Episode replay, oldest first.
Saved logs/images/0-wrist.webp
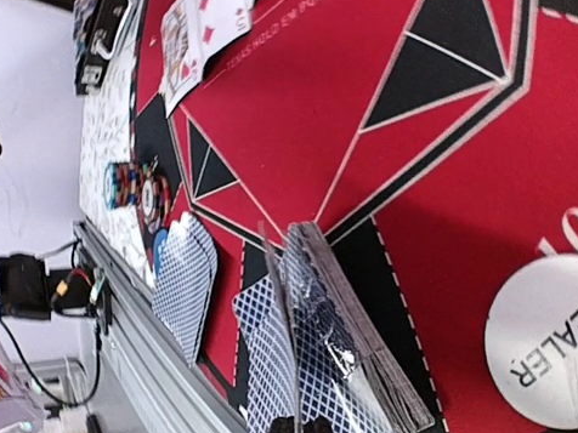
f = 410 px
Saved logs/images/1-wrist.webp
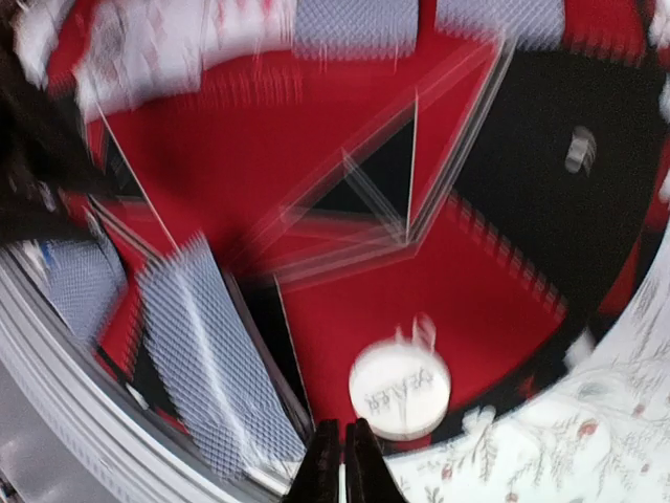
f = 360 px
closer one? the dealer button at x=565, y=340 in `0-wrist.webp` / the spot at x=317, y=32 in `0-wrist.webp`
The dealer button at x=565, y=340 in `0-wrist.webp`
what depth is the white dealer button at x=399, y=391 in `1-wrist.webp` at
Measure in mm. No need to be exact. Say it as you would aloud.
One hundred fifty-three millimetres
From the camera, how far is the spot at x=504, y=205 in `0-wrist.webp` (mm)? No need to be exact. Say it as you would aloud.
One hundred four millimetres
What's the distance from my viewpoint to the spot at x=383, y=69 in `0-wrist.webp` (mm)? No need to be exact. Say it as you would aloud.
One hundred thirty-six millimetres
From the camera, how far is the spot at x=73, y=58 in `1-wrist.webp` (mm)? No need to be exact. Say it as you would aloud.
Two hundred four millimetres
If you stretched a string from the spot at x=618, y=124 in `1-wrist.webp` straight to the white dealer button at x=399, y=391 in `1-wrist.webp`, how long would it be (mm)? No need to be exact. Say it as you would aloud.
One hundred sixty millimetres
